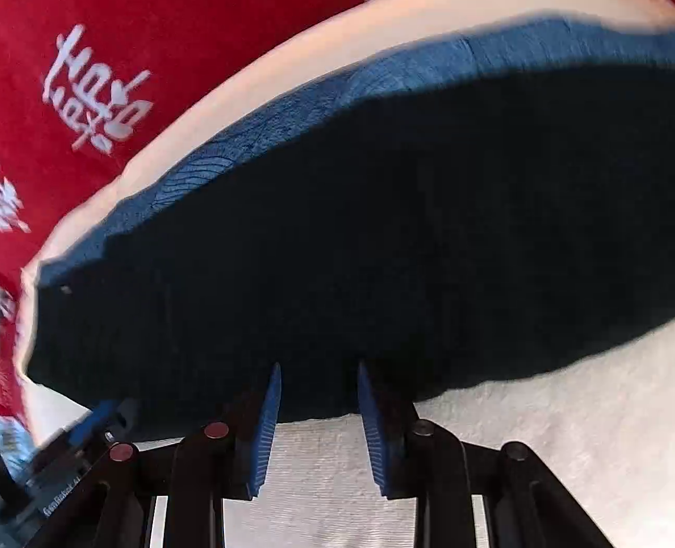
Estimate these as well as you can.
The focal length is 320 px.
Which of point (245,267) and point (294,399) is at the greater distance from the camera?
I'd go with point (245,267).
Of the two, point (580,297) and point (149,156), which one is farther back?
That's point (149,156).
Depth to point (205,532), please. Answer in mm.
The camera is 42 mm from point (205,532).
is the camera less than 80 mm away from point (451,202)
No.
More than 50 mm between the camera and point (354,479)?
Yes.
Measure the straight-line distance from point (354,479) to point (205,532). Answer in mm.
About 93 mm.
How much distance lies between point (294,399) and point (451,202), point to point (mm)?
It's about 108 mm.
